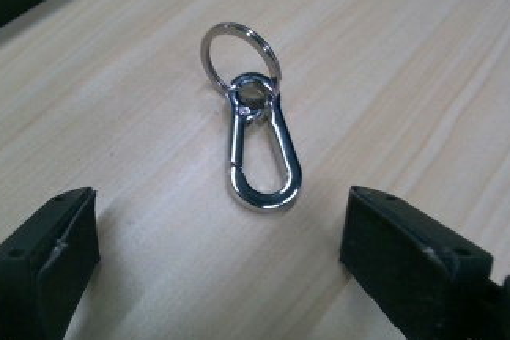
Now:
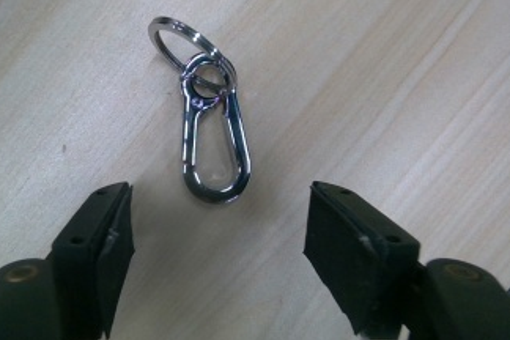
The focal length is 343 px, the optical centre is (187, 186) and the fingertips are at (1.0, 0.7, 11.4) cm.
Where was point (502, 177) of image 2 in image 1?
out of view
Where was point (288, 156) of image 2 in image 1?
[340, 171]
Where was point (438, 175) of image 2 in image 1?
out of view
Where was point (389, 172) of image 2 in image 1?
[458, 191]
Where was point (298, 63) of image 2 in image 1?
[337, 92]
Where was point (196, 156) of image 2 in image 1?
[243, 163]
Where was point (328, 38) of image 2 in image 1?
[362, 74]
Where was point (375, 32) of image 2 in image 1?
[407, 69]
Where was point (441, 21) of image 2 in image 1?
[470, 61]
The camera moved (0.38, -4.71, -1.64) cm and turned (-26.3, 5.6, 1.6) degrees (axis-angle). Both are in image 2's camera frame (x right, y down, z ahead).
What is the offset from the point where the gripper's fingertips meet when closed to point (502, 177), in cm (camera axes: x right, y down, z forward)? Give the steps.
Same point in image 1: out of view, so can't triangulate
Depth by eye ≈ 13.2 cm
Right of the camera ≈ 12.3 cm
Down from the camera ≈ -0.3 cm
Offset = (right, down, depth) − fingertips = (12.3, -0.3, 13.2) − (1.0, 0.7, 11.4) = (11.3, -1.0, 1.8) cm
If I closed now, would that point be between the fingertips? no
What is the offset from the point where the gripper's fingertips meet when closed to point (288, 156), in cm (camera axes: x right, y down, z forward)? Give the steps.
Same point in image 1: (340, 171)
Lens distortion: small
Without the rotation = (340, 171) rotated by (26.3, -5.6, -1.6) degrees = (316, -3)
Parallax in y = -3 − 156 = -159 px
Pixels from centre = -3 − 186 = -189 px
Depth = (focal length × move down − pixels from centre × move ahead) ÷ parallax = (343 × (-4.71) − (-189) × (-1.64)) ÷ (-159) = (-1615.53 − 309.96) ÷ (-159) = -1925.49 ÷ (-159) = 12.1 cm
Right of the camera = (x − centre x) × depth ÷ focal length = (288 − 187) × 12.1 ÷ 343 = 3.6 cm
Down from the camera = (y − centre y) × depth ÷ focal length = (156 − 186) × 12.1 ÷ 343 = -1.1 cm
Offset = (right, down, depth) − fingertips = (3.6, -1.1, 12.1) − (1.0, 0.7, 11.4) = (2.6, -1.8, 0.7) cm
If I closed now, would that point be between the fingertips? maybe
